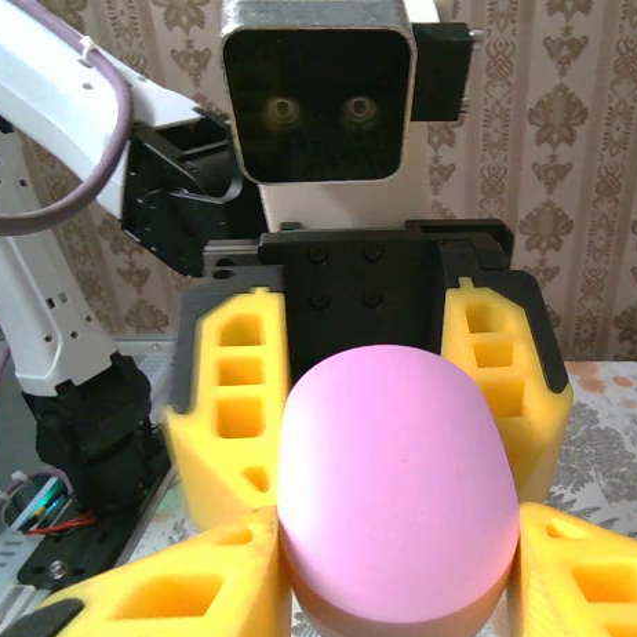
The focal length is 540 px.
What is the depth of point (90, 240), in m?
0.735
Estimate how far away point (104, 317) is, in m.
0.796
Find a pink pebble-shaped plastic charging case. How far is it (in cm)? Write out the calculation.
Pixel: (397, 506)
Endpoints: (279, 503), (517, 503)
Apparent size = 517 − 279 = 238 px
True size ≈ 3.8 cm
Depth = focal length × true size ÷ apparent size = 540 × 3.8 ÷ 238 = 8.6 cm
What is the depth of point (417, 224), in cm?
16.9
